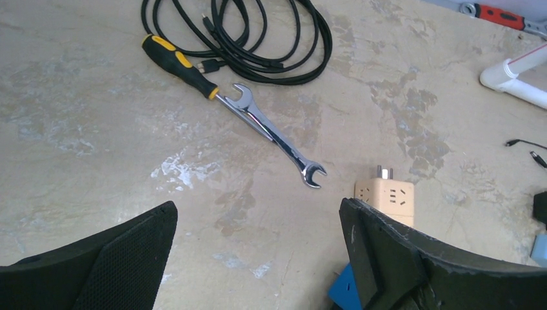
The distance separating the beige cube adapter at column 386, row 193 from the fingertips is 22.8 centimeters.
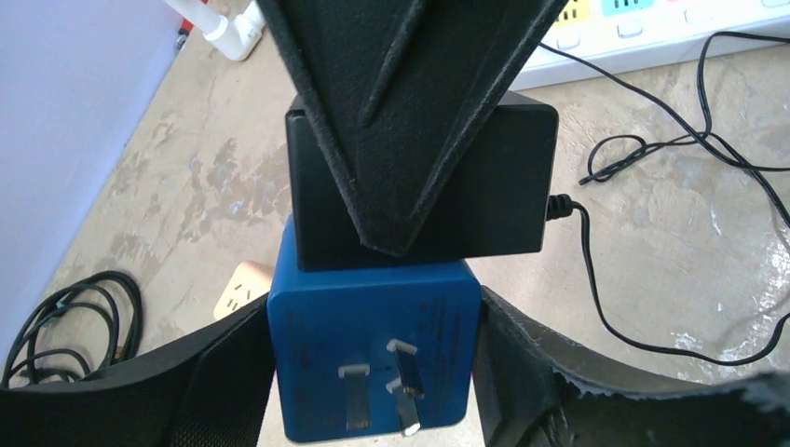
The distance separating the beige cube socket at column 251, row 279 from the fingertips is 20.9 centimeters.
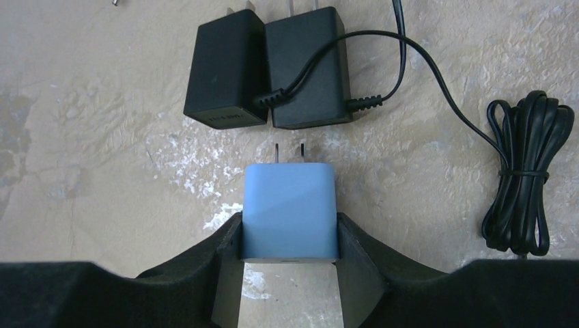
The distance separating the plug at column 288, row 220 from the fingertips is 2.4 centimeters.
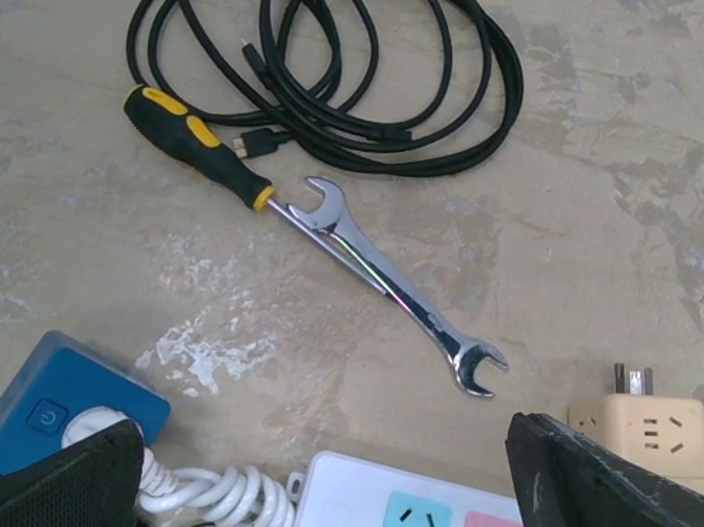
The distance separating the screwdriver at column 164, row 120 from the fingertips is 27.1 centimeters.
